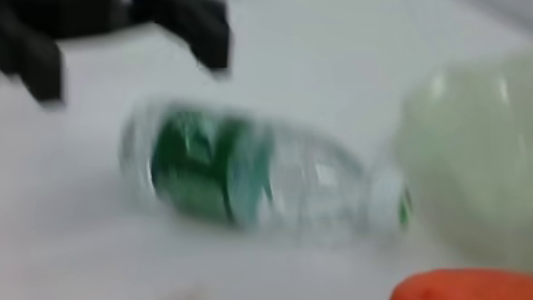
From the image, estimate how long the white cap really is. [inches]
1.3in
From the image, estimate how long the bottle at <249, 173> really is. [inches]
6.9in
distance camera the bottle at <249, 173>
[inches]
18.3in
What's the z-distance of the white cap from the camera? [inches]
17.5in
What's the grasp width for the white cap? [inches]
0.8in
